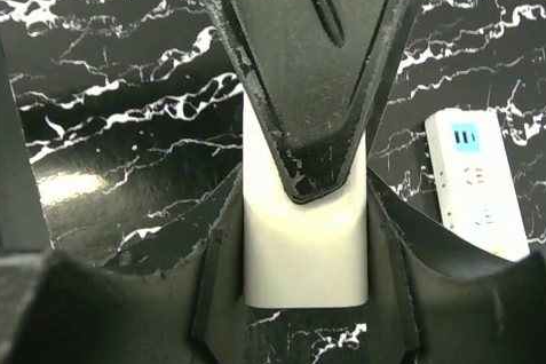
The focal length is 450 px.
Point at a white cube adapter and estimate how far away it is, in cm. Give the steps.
Pixel: (303, 250)
Edge pixels: (244, 202), (365, 201)
Apparent size = sqrt((365 - 244)^2 + (202 - 201)^2) = 121 px
Actual size ≈ 3.0 cm
Depth = focal length * actual size / apparent size = 450 * 3.0 / 121 = 11.2 cm
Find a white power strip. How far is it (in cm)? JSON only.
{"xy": [477, 195], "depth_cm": 45.4}
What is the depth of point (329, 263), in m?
0.11
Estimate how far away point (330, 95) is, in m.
0.08
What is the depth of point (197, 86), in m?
0.44
